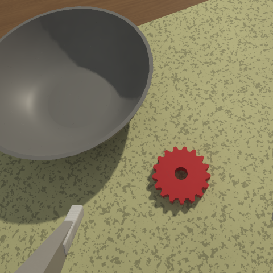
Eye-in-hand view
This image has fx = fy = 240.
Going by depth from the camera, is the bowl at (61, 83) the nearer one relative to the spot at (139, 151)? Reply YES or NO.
NO
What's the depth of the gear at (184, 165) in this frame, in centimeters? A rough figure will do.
The depth is 18 centimeters.
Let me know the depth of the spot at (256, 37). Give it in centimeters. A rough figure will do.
Somewhere near 23 centimeters.
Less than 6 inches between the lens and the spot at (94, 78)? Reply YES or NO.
NO
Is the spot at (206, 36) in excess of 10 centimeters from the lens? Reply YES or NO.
YES
